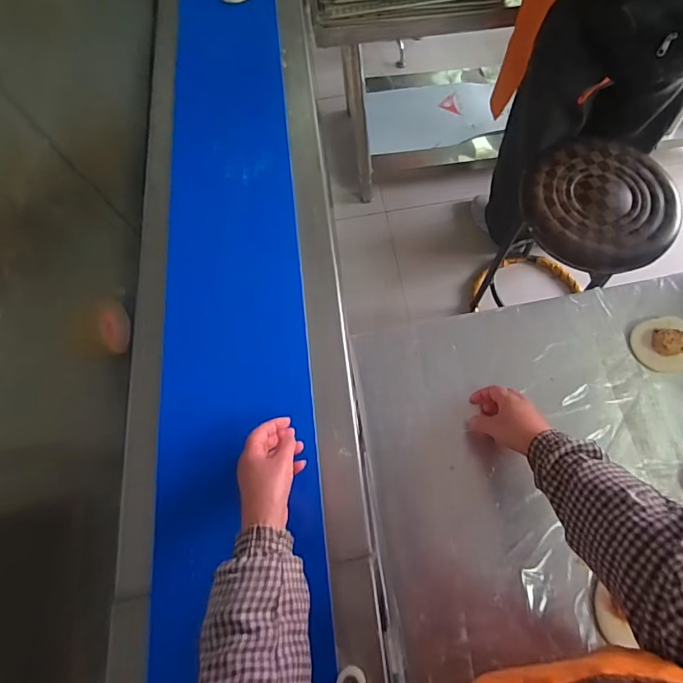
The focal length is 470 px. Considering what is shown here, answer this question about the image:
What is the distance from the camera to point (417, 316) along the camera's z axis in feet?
4.778

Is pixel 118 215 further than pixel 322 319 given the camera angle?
Yes

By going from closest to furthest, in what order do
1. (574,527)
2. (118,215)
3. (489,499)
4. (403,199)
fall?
(574,527) → (489,499) → (118,215) → (403,199)

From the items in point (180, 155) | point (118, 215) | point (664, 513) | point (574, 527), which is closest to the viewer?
point (664, 513)

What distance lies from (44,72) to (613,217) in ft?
3.838

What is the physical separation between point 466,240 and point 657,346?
966mm

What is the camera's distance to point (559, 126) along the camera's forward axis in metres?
0.929

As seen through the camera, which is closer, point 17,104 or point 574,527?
point 574,527

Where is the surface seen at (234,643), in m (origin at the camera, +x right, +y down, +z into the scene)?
(-0.081, 0.239, 0.421)

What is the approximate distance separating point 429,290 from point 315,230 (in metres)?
0.839

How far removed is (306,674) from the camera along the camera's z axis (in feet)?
1.427

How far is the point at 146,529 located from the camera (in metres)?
0.647

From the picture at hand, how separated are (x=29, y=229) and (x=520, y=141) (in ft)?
3.357

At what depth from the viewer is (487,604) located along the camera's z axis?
0.584 metres

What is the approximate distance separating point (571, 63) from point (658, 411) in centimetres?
64.6

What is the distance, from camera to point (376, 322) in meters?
1.491

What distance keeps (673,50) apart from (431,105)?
3.411ft

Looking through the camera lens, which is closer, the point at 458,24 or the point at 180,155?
the point at 180,155

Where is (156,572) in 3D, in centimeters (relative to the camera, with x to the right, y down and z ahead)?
(-20.3, 25.4, 59.1)

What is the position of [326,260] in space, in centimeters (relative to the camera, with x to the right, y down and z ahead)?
(-1.9, -12.9, 70.7)

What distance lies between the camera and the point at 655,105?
0.923 meters

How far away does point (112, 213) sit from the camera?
1.107 m

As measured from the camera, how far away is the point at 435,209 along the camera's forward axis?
1.580 meters
